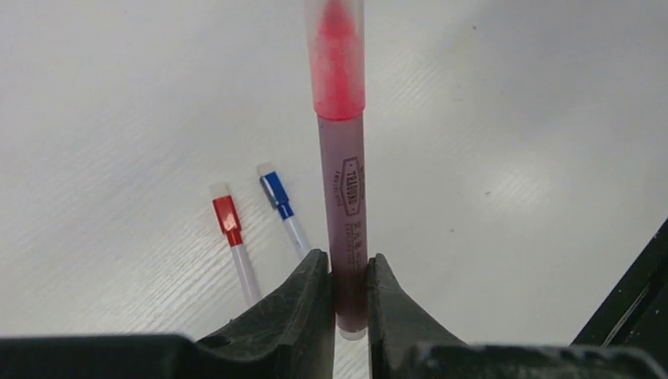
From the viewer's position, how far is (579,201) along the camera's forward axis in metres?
0.358

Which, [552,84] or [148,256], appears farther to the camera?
[552,84]

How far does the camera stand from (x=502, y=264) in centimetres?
33.5

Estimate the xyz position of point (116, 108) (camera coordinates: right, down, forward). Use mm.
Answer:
(-147, -54, 307)

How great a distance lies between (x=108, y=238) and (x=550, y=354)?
30.5cm

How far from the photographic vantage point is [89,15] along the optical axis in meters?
0.317

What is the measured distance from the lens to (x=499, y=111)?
36.0 cm

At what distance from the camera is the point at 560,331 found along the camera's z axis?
13.10 inches

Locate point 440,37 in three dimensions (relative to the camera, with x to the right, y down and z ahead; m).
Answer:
(0.089, -0.127, 0.364)

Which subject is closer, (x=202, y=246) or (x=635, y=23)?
(x=202, y=246)

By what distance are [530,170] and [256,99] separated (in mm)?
228

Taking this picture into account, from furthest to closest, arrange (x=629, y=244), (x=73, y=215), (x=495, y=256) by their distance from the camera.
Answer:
(x=629, y=244) > (x=495, y=256) > (x=73, y=215)

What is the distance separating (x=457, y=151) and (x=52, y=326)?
0.304m

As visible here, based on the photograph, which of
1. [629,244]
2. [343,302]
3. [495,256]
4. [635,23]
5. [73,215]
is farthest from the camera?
[635,23]

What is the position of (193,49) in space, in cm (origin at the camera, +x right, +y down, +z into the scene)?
(-10.0, -10.0, 32.5)

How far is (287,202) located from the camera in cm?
30.9

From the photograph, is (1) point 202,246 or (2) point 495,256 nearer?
(1) point 202,246

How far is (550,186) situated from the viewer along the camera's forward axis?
35.6 centimetres

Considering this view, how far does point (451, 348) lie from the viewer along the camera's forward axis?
33 millimetres

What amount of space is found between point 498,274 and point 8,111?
0.360 m

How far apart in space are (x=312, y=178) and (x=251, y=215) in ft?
0.167

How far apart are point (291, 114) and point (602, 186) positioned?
27.5cm

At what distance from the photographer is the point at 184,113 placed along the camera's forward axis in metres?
0.315
